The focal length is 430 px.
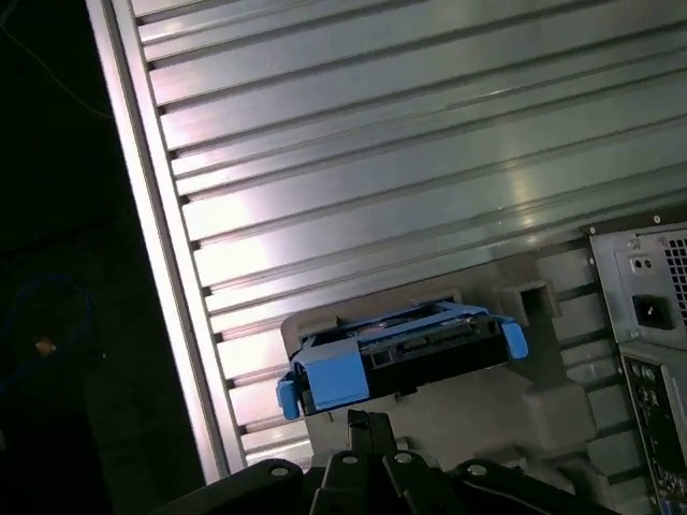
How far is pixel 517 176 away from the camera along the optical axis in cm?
35.8

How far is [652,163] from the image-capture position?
0.359 m

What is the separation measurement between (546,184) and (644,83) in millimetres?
123

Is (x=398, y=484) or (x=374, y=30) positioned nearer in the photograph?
(x=398, y=484)

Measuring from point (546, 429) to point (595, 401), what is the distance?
0.185m

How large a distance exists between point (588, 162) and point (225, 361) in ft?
1.148

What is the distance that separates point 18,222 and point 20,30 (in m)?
0.555

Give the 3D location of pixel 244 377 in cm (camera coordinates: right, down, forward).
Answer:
(-8.4, 9.6, 35.6)

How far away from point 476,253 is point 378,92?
15.9 cm

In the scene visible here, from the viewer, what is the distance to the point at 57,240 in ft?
3.875

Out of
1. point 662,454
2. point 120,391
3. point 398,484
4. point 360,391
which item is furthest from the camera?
point 120,391

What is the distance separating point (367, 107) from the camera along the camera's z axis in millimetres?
361

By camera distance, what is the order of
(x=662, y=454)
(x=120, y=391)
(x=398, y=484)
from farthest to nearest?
(x=120, y=391) > (x=662, y=454) > (x=398, y=484)

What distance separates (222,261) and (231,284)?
0.83 inches

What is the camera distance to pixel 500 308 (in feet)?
1.127

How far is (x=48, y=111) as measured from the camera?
1198mm

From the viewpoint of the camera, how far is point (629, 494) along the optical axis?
1.153 ft

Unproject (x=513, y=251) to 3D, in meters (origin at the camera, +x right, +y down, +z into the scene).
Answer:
(0.143, -0.009, 0.357)

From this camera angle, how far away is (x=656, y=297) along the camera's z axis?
1.008 ft

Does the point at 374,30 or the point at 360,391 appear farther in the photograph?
the point at 374,30

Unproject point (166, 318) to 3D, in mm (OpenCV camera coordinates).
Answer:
(-148, 46, 353)

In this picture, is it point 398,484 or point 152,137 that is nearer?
point 398,484

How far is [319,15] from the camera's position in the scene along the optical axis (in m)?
0.359
